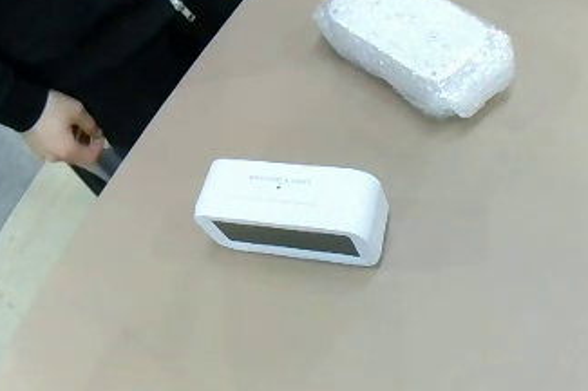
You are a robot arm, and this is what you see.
<question>What's the distance to the unwrapped clock at (x=292, y=210) from the camera position? Reply in plain English.</question>
<answer>The unwrapped clock at (x=292, y=210) sits 17.7 inches from the camera.</answer>
<question>I'd like the distance from the camera to the wrapped clock at (x=415, y=37). Reply in plain English.</question>
<answer>Looking through the camera, the wrapped clock at (x=415, y=37) is about 20.0 inches away.</answer>
<question>From end to end, how long is the unwrapped clock at (x=292, y=210)? Reply in plain English.</question>
<answer>The estimate for the length of the unwrapped clock at (x=292, y=210) is 5.5 inches.</answer>
